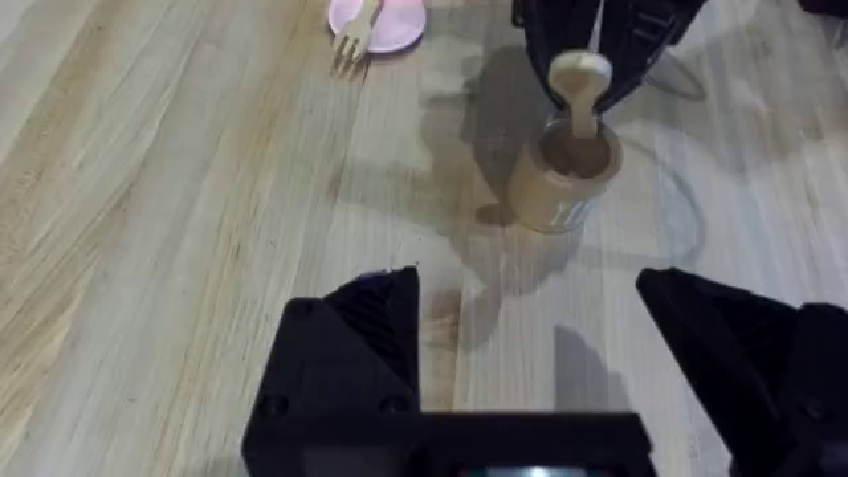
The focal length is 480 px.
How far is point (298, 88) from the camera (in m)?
0.37
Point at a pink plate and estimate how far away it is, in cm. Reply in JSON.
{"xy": [402, 19], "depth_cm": 40.0}
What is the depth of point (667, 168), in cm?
35.9
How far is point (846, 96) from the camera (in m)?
0.40
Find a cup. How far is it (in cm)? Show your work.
Location: (546, 171)
Opposite edges: (525, 147), (596, 197)
Apparent size = sqrt((596 - 525)^2 + (197 - 147)^2) = 87 px
True size: about 5.2 cm
Distance = focal length * true size / apparent size = 480 * 5.2 / 87 = 28.7 cm
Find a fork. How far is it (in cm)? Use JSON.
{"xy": [351, 40], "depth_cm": 37.3}
